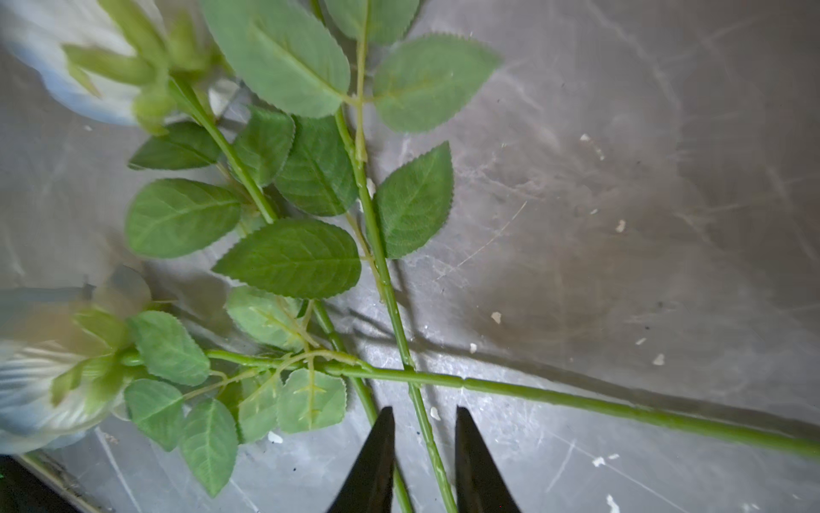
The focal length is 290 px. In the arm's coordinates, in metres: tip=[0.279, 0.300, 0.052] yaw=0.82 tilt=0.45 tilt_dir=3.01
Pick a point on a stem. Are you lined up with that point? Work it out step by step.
Stem: at (424, 426)
Spot straight below the gripper: (445, 361)
Offset right in the image ≈ -0.009 m
Offset up in the image ≈ -0.030 m
Image right, in the arm's axes = (cos(yaw), sin(yaw)) = (cos(0.82), sin(0.82)) = (0.682, 0.731)
Image up, in the arm's axes = (-sin(yaw), cos(yaw)) = (-0.731, 0.682)
Move = offset right · image right + offset up · image up = -0.009 · (0.682, 0.731) + (-0.030) · (-0.731, 0.682) = (0.016, -0.027) m
New position = tip + move = (0.279, 0.300) + (0.016, -0.027) = (0.295, 0.273) m
Length of the move = √(0.016² + (-0.027)²) = 0.031 m
Lined up (within 0.02 m)? 0.031 ≥ 0.02, so no
